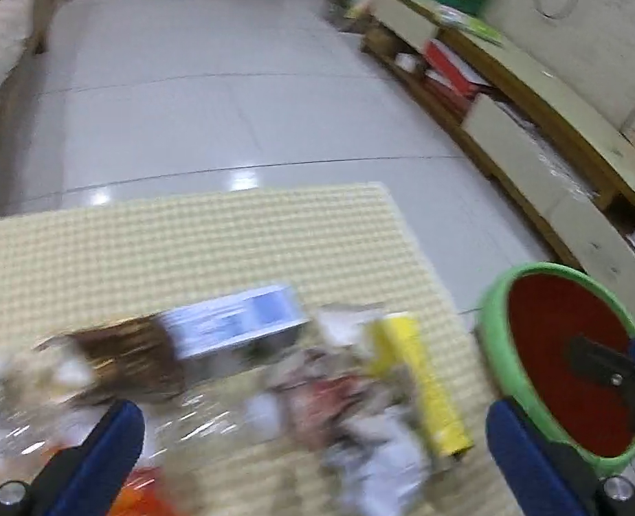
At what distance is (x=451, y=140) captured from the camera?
1.55 metres

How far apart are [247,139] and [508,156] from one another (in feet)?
2.80

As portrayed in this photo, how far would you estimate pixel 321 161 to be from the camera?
1.24 metres

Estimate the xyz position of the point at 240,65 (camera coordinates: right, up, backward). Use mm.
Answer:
(-306, 778, -1568)

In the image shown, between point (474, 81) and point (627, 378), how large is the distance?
1.44 metres

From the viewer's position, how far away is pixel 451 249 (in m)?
1.13

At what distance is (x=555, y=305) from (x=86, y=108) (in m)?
1.38

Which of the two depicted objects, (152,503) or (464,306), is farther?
(464,306)

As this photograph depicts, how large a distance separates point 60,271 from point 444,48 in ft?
5.16

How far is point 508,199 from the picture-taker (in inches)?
54.82

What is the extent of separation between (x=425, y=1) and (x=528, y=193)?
992 millimetres

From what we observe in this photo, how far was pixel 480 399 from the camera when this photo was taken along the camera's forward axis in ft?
1.07

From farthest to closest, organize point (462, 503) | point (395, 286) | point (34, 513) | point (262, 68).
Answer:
point (262, 68)
point (395, 286)
point (462, 503)
point (34, 513)

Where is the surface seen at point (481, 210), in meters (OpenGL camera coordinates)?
(0.528, 0.158, -1.295)

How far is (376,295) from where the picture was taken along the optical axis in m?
0.38

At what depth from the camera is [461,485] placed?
10.76 inches

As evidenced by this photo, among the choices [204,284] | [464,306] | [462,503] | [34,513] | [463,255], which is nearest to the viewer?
[34,513]

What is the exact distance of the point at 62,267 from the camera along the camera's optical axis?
0.31m

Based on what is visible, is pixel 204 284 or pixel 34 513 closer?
pixel 34 513

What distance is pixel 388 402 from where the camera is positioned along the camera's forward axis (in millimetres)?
261

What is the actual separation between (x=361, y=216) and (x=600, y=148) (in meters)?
1.01

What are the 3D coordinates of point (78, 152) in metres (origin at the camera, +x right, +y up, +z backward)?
(-0.671, 0.305, -1.037)

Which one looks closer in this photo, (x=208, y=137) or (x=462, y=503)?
(x=462, y=503)
